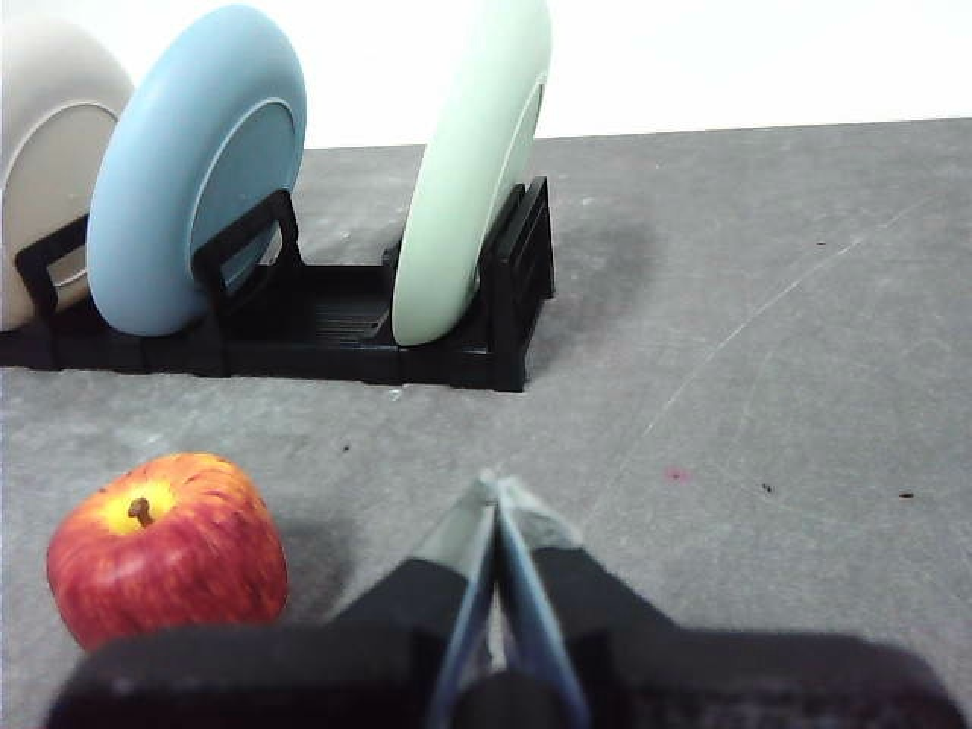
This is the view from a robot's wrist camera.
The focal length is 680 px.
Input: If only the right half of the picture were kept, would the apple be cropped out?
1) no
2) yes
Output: 2)
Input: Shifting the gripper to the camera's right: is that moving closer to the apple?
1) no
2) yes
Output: 1)
